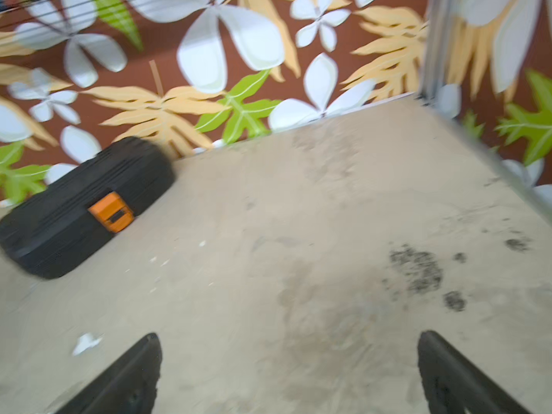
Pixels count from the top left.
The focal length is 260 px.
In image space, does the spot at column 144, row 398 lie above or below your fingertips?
below

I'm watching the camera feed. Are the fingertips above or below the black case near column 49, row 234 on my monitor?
below

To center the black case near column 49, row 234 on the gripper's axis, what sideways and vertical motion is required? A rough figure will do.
32 centimetres left, 11 centimetres down

